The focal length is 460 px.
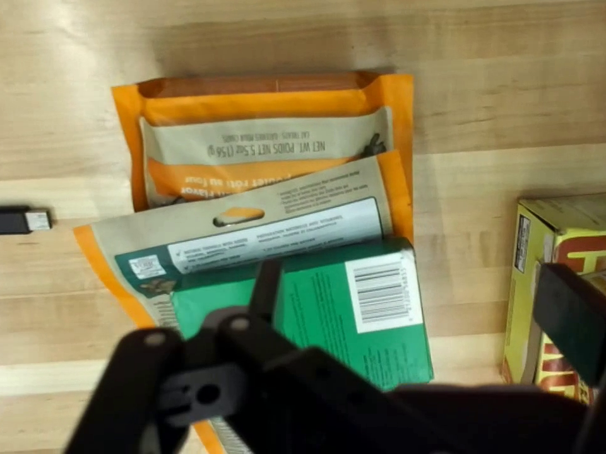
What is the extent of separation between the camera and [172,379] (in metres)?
0.101

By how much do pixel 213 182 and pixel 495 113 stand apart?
169 millimetres

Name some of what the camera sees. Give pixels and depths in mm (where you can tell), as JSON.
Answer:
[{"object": "orange treat bag", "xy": [266, 151], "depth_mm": 228}, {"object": "black cable plug", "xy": [7, 221]}, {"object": "green box", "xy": [332, 309], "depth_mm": 248}]

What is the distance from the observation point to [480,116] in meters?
0.270

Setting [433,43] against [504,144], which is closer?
[433,43]

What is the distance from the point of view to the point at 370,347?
25.6 cm

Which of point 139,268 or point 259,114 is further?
point 139,268

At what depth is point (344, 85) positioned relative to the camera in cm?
22.8

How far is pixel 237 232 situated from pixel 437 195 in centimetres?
13.0

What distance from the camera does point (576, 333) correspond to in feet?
0.434

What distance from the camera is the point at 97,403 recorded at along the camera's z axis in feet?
0.290

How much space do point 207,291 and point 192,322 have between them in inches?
0.88

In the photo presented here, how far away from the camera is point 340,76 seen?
0.242m

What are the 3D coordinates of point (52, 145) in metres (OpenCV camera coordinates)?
(-0.146, -0.048, 0.279)

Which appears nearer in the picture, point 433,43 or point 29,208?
point 433,43

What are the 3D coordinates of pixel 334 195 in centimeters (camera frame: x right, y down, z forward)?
(1.6, -1.6, 23.5)

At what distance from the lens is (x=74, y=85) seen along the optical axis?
0.873 feet

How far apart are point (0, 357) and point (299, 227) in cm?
24.8
